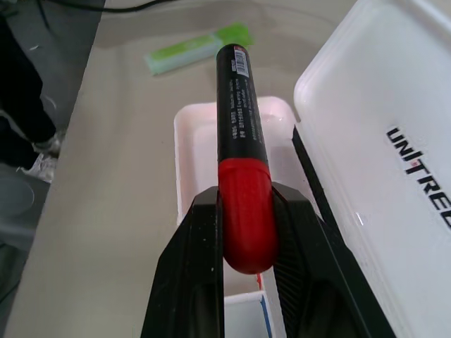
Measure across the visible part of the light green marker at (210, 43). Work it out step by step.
Real size ≈ 11.0 cm
Edge pixels: (148, 64), (248, 32)
Size in the image = √((248 − 148)² + (64 − 32)²) = 105 px
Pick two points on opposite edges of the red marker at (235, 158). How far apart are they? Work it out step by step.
Real size ≈ 1.7 cm
Edge pixels: (218, 160), (266, 157)
Size in the image = √((266 − 218)² + (160 − 157)²) = 48 px
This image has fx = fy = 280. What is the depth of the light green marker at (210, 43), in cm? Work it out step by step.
Depth = focal length × real size / size in the image = 280 × 11.0 / 105 = 29.3 cm
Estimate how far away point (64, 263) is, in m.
0.17
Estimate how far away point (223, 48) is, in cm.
15.1
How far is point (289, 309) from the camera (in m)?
0.07
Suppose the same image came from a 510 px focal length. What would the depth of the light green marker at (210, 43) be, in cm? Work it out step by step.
Depth = focal length × real size / size in the image = 510 × 11.0 / 105 = 53.4 cm
